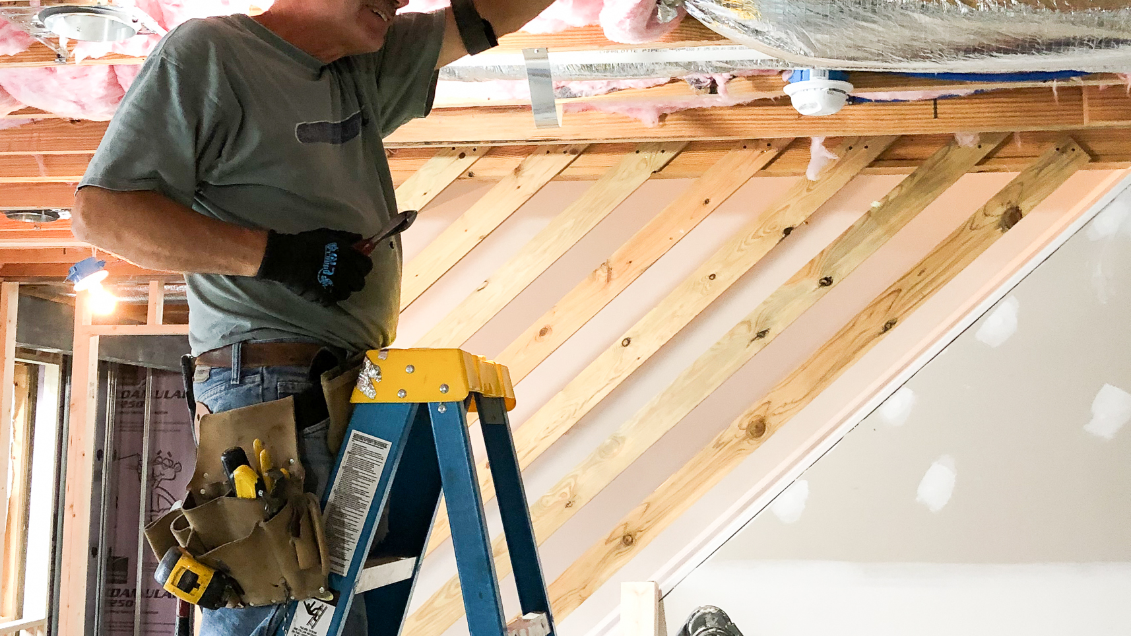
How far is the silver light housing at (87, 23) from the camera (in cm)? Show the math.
Endpoints: (36, 20), (139, 26)
True span ≈ 21.4 cm
Apparent span = √((139 − 36)² + (26 − 20)²) = 103 px
Focal length ≈ 1230 px
Distance from the camera = focal length × true span / apparent span = 1230 × 21.4 / 103 = 255.6 cm
